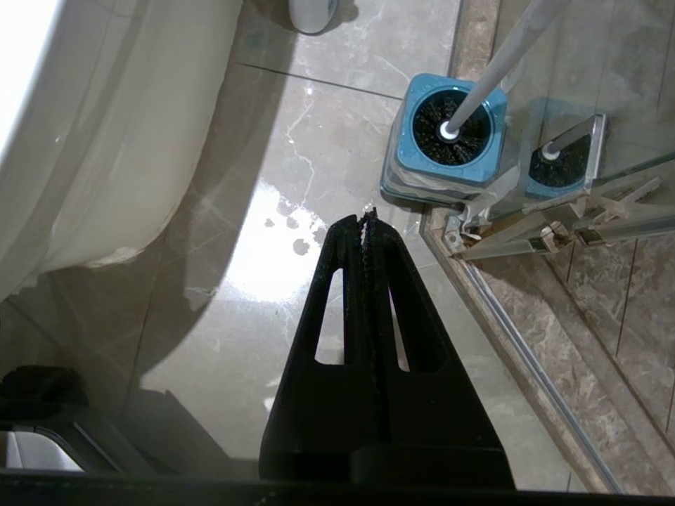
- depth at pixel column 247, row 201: 62 cm
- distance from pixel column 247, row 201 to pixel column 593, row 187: 43 cm
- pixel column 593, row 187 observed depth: 30 cm
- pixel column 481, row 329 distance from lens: 61 cm
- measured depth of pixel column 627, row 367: 59 cm
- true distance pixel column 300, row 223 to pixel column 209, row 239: 13 cm
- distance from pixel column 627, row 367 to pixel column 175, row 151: 64 cm
